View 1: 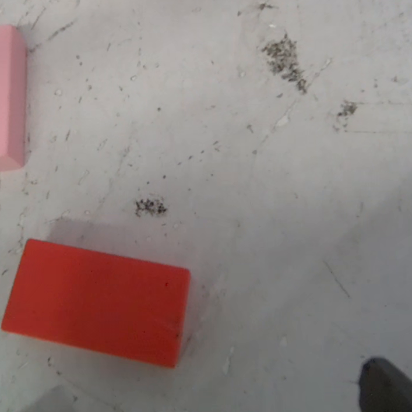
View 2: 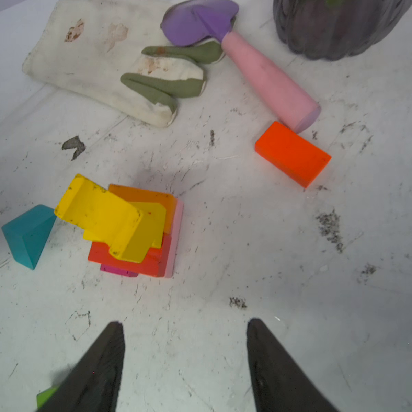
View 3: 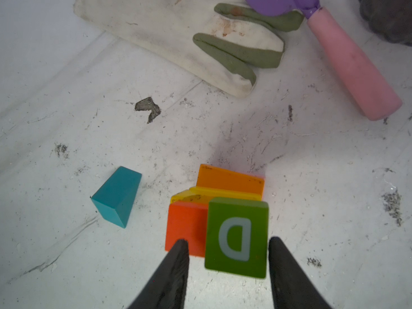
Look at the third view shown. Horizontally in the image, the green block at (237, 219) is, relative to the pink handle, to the left.
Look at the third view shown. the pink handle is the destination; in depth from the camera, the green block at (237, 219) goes farther
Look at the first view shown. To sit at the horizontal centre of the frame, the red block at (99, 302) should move right.
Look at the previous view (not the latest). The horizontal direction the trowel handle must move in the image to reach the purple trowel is left.
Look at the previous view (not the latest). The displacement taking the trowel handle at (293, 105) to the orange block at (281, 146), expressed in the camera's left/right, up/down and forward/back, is 0.7 cm left, 2.8 cm down and 0.6 cm forward.
